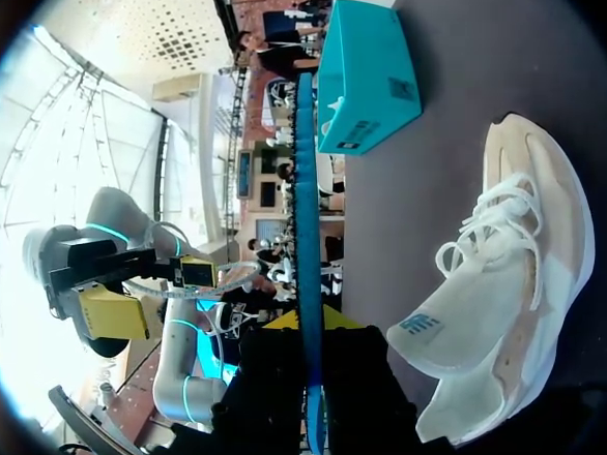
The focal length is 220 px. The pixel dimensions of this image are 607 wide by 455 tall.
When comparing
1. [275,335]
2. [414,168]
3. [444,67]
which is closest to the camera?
[275,335]

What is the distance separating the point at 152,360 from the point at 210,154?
21.602 feet

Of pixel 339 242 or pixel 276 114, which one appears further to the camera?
pixel 276 114

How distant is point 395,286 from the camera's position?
16.95 inches

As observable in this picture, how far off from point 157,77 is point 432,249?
9.171m

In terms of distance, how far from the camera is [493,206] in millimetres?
104

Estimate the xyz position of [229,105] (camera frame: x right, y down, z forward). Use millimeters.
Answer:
(-2657, -4260, 6507)

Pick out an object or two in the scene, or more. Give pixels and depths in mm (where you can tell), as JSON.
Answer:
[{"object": "insole", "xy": [306, 210], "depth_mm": 78}, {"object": "shoe", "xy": [507, 283]}]

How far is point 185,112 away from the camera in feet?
20.849

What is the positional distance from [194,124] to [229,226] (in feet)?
13.477

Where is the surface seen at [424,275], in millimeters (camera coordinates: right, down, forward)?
(202, 82, 320)

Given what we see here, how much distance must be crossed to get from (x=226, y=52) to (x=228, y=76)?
103.7 centimetres

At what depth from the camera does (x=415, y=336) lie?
0.284 ft

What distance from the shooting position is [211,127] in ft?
21.806

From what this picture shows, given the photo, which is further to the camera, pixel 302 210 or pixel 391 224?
pixel 391 224

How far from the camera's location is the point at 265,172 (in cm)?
701.4

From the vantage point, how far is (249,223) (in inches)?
290.26

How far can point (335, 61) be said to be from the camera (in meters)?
0.523
